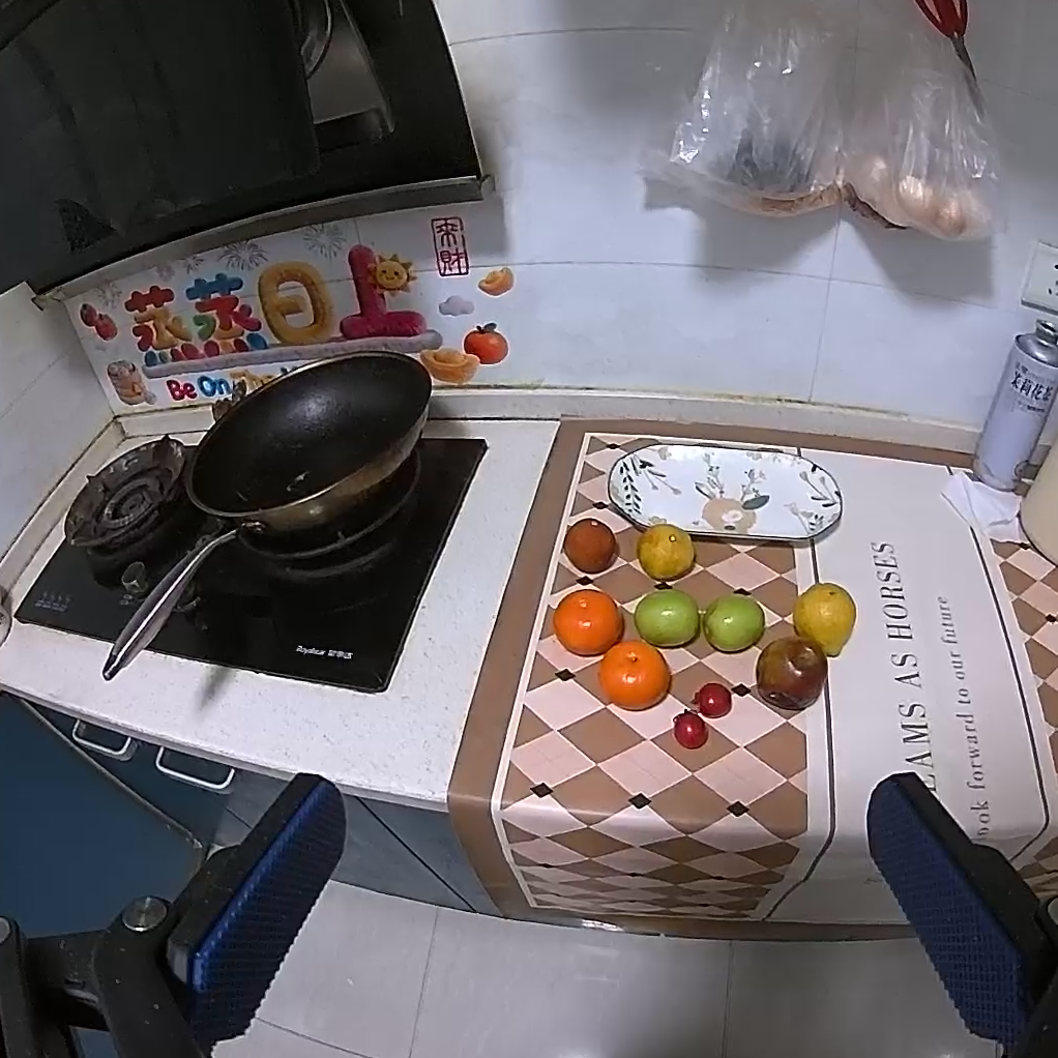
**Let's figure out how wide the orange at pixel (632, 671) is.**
6.4 cm.

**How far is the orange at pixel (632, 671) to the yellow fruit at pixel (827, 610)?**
19.8 cm.

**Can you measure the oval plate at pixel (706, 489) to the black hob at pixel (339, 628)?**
45.9 cm.

